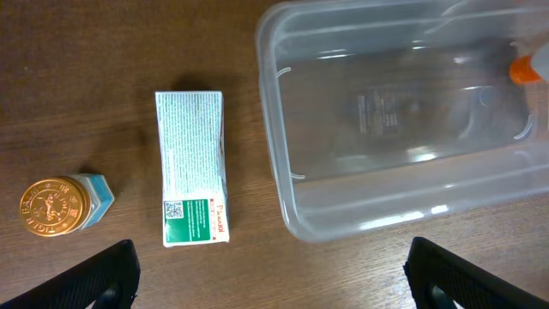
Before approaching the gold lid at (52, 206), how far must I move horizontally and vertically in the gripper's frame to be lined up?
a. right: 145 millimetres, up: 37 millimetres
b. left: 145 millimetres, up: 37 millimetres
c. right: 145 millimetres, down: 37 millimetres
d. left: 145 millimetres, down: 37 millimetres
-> d. left: 145 millimetres, down: 37 millimetres
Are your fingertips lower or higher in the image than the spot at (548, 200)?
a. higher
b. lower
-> b. lower
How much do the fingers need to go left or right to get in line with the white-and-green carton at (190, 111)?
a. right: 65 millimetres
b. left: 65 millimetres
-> b. left: 65 millimetres
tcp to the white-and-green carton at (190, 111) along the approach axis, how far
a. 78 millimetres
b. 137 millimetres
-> b. 137 millimetres
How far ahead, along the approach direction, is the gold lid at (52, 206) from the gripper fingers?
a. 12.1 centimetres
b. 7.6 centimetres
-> b. 7.6 centimetres
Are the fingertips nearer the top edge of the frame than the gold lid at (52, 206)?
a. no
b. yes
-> a. no
